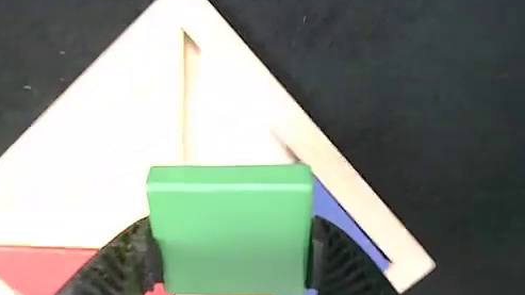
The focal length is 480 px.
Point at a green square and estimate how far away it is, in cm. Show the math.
Position in the image: (227, 222)
Edges: (152, 231), (310, 231)
Apparent span = 310 - 152 = 158 px
Actual span ≈ 3.9 cm
Distance from the camera = focal length × actual span / apparent span = 480 × 3.9 / 158 = 11.8 cm
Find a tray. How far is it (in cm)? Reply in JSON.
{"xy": [342, 187], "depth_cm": 16.3}
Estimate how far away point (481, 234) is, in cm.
17.1
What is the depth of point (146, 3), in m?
0.150
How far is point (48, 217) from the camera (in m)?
0.164
